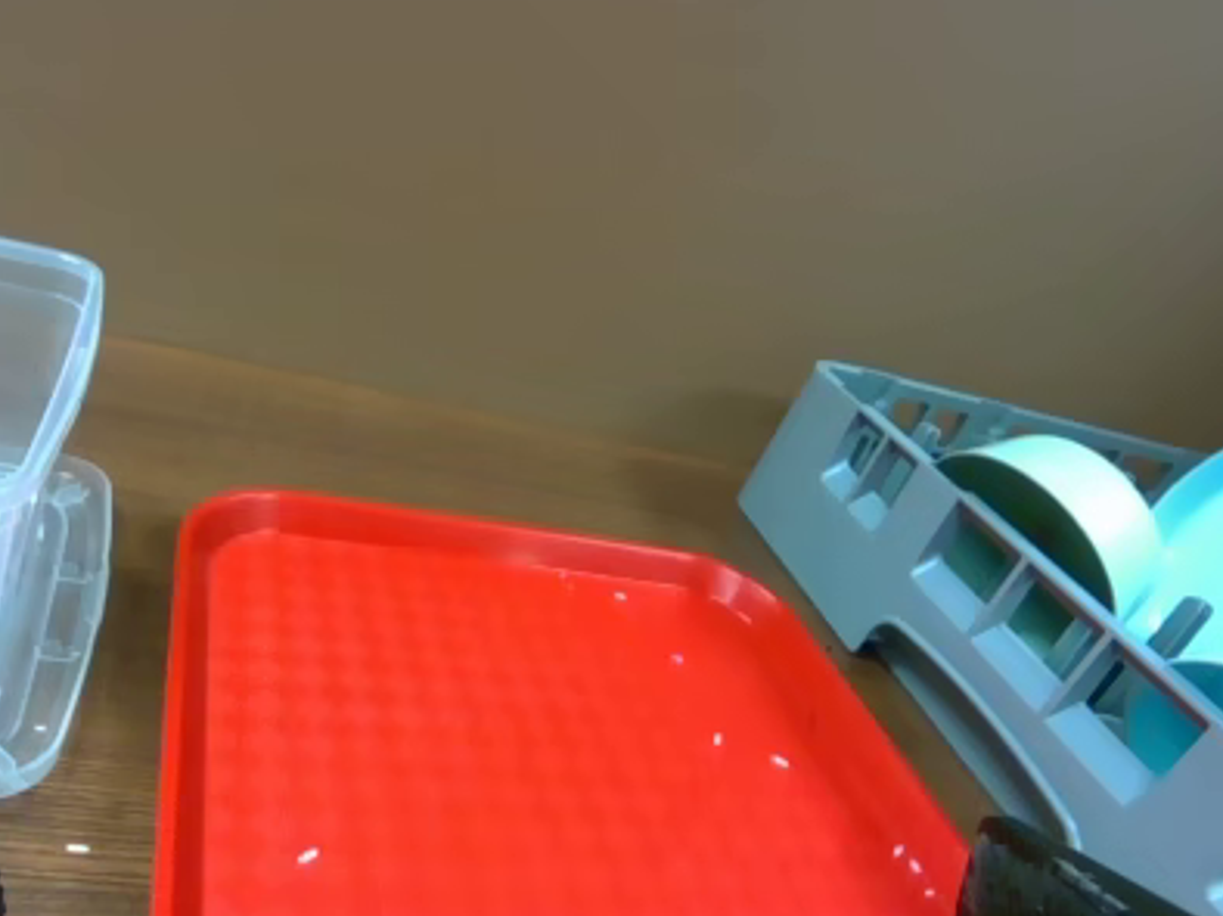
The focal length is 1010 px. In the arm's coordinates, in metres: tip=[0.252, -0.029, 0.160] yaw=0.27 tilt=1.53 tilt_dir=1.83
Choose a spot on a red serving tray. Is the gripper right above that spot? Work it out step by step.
Red serving tray: at (557, 836)
Spot straight below the gripper: below the image
Error right in the image ≈ 0.083 m
Error up in the image ≈ 0.183 m
Image right, in the arm's axes = (cos(yaw), sin(yaw)) = (cos(0.27), sin(0.27)) = (0.964, 0.267)
Image up, in the arm's axes = (-sin(yaw), cos(yaw)) = (-0.267, 0.964)
Move = error right × image right + error up × image up = 0.083 × (0.964, 0.267) + 0.183 × (-0.267, 0.964) = (0.031, 0.199) m
New position = tip + move = (0.252, -0.029) + (0.031, 0.199) = (0.283, 0.170) m
Length of the move = √(0.031² + 0.199²) = 0.201 m
Lined up (within 0.02 m)? 0.201 ≥ 0.02, so no
